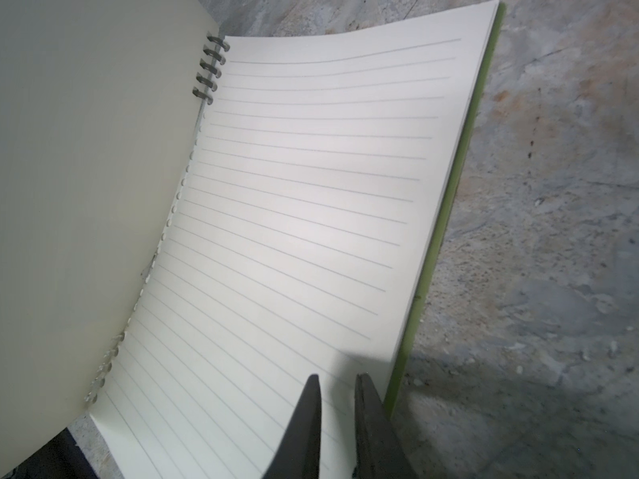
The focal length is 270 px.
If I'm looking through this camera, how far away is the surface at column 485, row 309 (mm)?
It's roughly 92 millimeters from the lens.

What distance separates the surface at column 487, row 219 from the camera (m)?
0.099 meters, roughly.

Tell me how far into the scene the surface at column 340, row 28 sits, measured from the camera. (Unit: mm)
Roughly 169 millimeters.

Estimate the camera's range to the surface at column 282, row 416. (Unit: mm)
Looks like 118 millimeters.

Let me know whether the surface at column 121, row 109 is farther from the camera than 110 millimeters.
yes

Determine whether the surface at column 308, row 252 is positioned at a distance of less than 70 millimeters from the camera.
no

